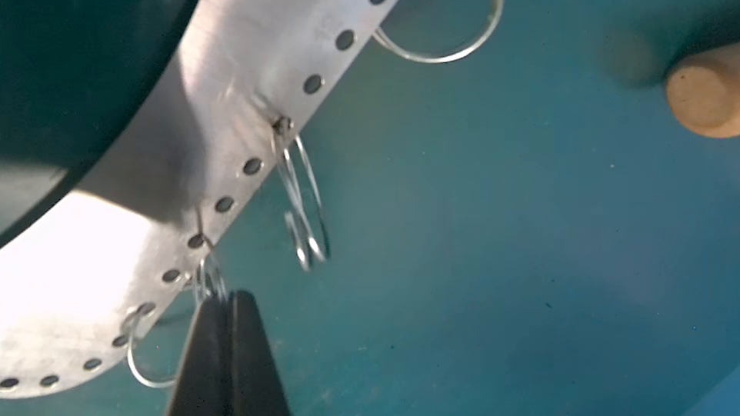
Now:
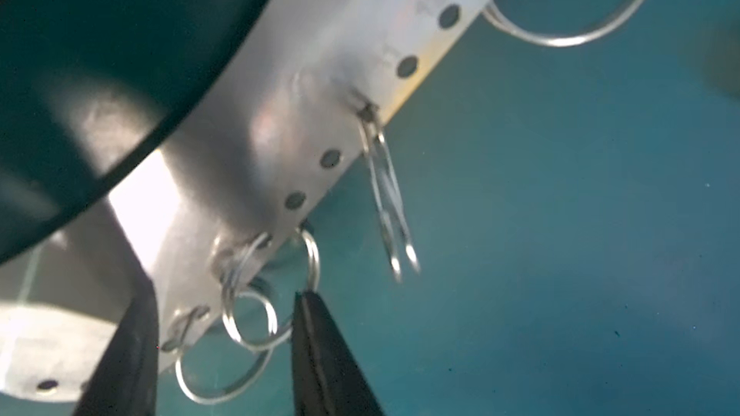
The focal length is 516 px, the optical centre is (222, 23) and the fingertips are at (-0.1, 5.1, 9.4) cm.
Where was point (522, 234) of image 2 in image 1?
[446, 219]
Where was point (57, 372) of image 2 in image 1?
[17, 370]
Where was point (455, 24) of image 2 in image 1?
[351, 46]
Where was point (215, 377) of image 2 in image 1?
[168, 363]
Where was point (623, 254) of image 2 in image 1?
[544, 232]
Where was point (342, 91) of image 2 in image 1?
[257, 107]
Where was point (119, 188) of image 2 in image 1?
[64, 199]
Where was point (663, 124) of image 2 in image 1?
[563, 114]
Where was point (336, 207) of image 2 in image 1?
[266, 206]
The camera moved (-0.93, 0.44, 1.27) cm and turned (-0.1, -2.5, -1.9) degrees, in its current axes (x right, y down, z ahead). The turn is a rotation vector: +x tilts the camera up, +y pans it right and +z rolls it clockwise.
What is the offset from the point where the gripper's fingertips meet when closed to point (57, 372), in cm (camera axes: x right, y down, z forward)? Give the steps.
Same point in image 1: (17, 370)
Lens distortion: small
Corrected for the turn = (17, 370) rotated by (0.1, 2.5, 1.9) degrees = (32, 356)
Parallax in x = 32 − 57 = -25 px
Pixels from centre = 32 − 222 = -190 px
Depth = (focal length × move right − pixels from centre × move ahead) ÷ parallax = (516 × (-0.93) − (-190) × 1.27) ÷ (-25) = (-479.88 − (-241.3)) ÷ (-25) = -238.58 ÷ (-25) = 9.5 cm
Right of the camera ≈ -3.0 cm
Down from the camera ≈ 6.0 cm
Offset = (right, down, depth) − fingertips = (-3.0, 6.0, 9.5) − (-0.1, 5.1, 9.4) = (-2.9, 0.9, 0.1) cm
Would closing now pinch that exact spot? maybe
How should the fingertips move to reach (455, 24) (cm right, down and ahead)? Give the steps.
Same point in image 1: (351, 46)
Lens distortion: small
Corrected for the turn = (351, 46) rotated by (0.1, 2.5, 1.9) degrees = (374, 50)
Parallax in x = 374 − 455 = -81 px
Pixels from centre = 374 − 222 = 152 px
Depth = (focal length × move right − pixels from centre × move ahead) ÷ parallax = (516 × (-0.93) − 152 × 1.27) ÷ (-81) = (-479.88 − 193.04) ÷ (-81) = -672.92 ÷ (-81) = 8.3 cm
Right of the camera = (x − centre x) × depth ÷ focal length = (455 − 222) × 8.3 ÷ 516 = 3.7 cm
Down from the camera = (y − centre y) × depth ÷ focal length = (24 − 23) × 8.3 ÷ 516 = 0.0 cm
Offset = (right, down, depth) − fingertips = (3.7, 0.0, 8.3) − (-0.1, 5.1, 9.4) = (3.8, -5.1, -1.1) cm
Would closing now pinch that exact spot? no
